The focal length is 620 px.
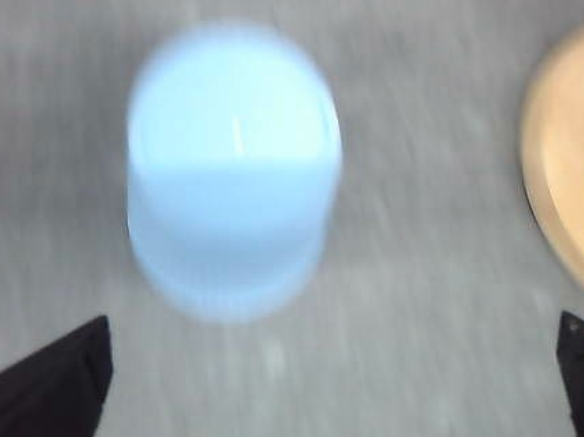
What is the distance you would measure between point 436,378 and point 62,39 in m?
0.23

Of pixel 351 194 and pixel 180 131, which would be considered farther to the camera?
pixel 351 194

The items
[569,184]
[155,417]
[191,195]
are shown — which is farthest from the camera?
[569,184]

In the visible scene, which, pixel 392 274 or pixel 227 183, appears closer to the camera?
pixel 227 183

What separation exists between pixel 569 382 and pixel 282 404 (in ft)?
0.56

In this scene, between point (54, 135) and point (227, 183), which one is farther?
point (54, 135)

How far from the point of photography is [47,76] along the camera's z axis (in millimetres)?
281

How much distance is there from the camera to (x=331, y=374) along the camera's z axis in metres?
0.27

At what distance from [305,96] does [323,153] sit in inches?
0.68

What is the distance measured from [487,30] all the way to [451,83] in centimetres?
3.6

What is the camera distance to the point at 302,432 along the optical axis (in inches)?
10.48

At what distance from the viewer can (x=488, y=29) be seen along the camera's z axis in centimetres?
30.8

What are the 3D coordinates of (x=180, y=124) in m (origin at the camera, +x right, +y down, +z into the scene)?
(-0.030, -0.026, 0.171)

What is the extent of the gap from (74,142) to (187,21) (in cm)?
7.6

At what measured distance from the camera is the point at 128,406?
0.858 ft

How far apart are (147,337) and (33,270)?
0.05 m

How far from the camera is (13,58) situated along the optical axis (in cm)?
28.1

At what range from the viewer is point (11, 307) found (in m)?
0.26

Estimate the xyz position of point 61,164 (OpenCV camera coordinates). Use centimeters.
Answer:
(-9.9, -2.4, 27.5)

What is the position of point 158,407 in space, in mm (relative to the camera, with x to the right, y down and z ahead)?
(-53, 76, 263)

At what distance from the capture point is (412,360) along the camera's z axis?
0.28m

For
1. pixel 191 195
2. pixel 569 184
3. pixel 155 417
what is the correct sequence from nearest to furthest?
pixel 191 195
pixel 155 417
pixel 569 184

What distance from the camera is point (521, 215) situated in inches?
11.53
